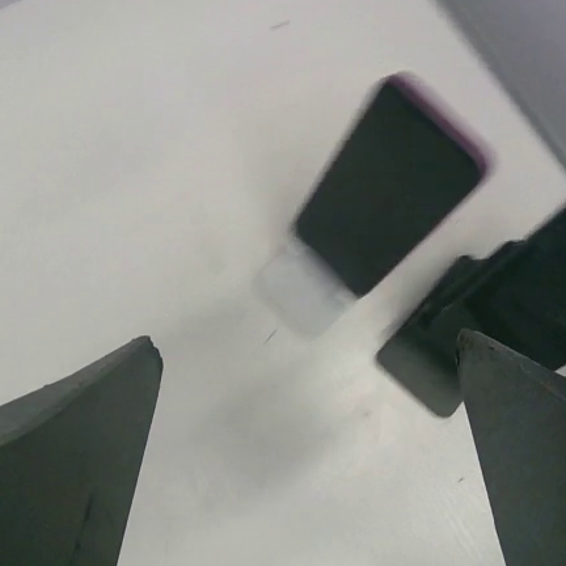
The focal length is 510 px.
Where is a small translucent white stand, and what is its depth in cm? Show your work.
Position in the image: (304, 288)
Opposite edges: (271, 258), (332, 322)
Size in pixels = √((332 − 271)² + (322 − 258)²) = 88 px
Physical size ≈ 6.8 cm
Distance from the camera = focal length × physical size ÷ size in pixels = 510 × 6.8 ÷ 88 = 39.4 cm
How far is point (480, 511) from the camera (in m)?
0.37
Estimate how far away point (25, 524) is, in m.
0.08
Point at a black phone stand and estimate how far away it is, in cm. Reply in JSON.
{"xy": [545, 288], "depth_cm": 27.6}
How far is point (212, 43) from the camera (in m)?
0.43
